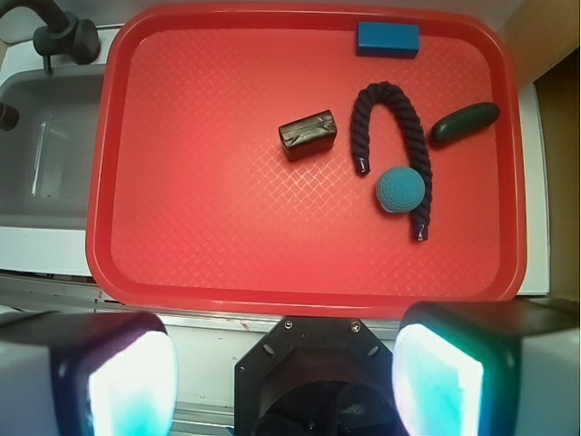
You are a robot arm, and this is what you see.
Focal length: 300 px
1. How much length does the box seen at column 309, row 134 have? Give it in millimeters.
49 millimeters
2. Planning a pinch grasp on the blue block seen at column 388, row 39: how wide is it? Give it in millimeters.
33 millimeters
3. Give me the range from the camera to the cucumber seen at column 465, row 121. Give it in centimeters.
27 centimeters
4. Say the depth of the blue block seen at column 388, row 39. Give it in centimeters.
29 centimeters
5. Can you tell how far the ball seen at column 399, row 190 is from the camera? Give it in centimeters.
25 centimeters
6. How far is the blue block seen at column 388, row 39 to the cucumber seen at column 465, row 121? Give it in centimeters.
11 centimeters
